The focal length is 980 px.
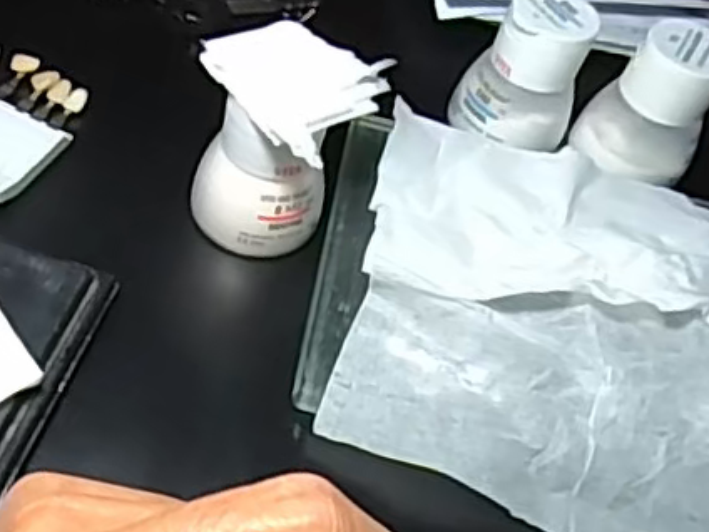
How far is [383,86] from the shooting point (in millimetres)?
350

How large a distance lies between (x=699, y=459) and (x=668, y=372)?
0.117 ft

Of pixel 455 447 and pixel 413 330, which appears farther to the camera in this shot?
pixel 413 330

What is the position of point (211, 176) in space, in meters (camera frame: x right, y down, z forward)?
(-0.053, -0.033, 0.358)

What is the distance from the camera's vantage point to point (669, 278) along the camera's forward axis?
38.1cm

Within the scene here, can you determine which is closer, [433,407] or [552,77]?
[433,407]

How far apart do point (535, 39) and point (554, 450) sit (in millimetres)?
165

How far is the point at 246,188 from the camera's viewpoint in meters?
0.350

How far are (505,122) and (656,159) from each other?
0.069 m

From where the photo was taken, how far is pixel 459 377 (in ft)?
1.132

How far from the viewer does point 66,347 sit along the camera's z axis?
308 millimetres

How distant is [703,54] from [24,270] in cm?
27.7

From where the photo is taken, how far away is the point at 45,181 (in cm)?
37.1

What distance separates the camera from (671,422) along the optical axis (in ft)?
1.129

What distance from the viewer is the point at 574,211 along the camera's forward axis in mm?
393

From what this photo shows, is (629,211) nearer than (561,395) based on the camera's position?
No

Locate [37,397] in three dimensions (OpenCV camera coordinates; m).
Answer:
(-0.098, 0.041, 0.292)

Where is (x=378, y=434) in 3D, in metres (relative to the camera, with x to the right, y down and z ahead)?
(0.007, 0.055, 0.319)

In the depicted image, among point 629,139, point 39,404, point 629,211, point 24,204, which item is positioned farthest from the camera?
point 629,139

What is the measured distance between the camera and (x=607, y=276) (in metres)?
0.374

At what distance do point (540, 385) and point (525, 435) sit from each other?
0.020m

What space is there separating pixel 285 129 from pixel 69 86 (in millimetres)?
126

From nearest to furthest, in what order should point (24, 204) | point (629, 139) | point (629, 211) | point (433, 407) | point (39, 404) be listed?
point (39, 404), point (433, 407), point (24, 204), point (629, 211), point (629, 139)
